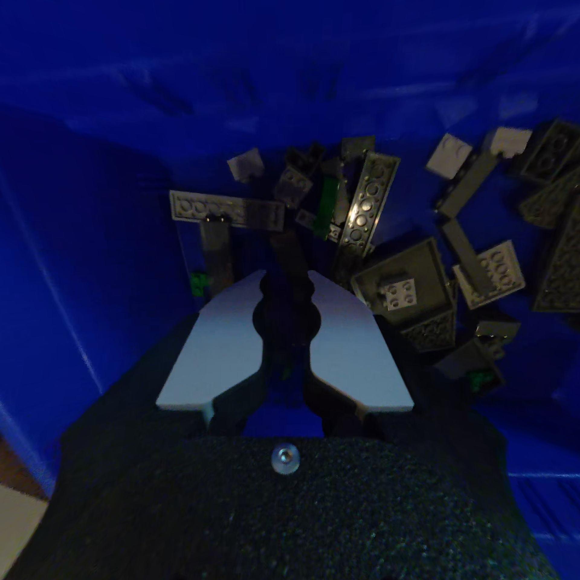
Q: Does the surface at 394,365 lie beyond 10 cm of the camera? (yes/no)
A: No
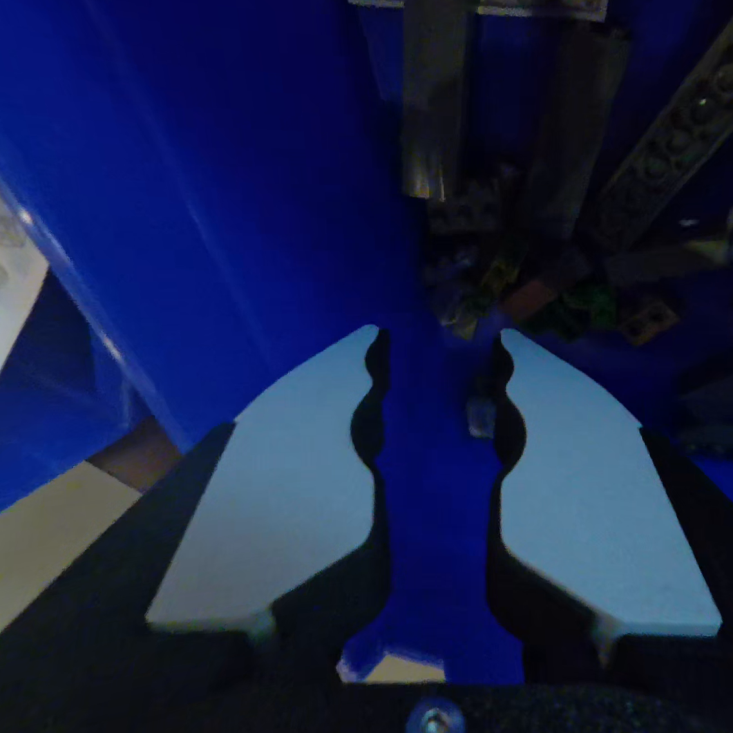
Q: Does the surface at 607,293 lie beyond 10 cm of the camera? (yes/no)
A: Yes
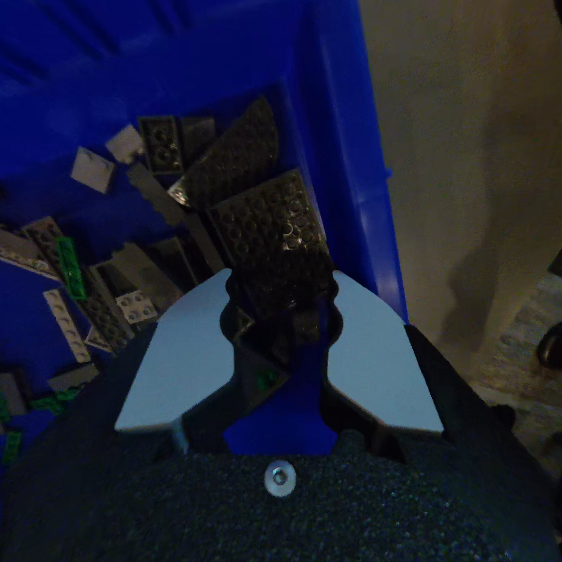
Q: Does the surface at 410,174 lie beyond 8.6 cm of the camera? (yes/no)
A: Yes
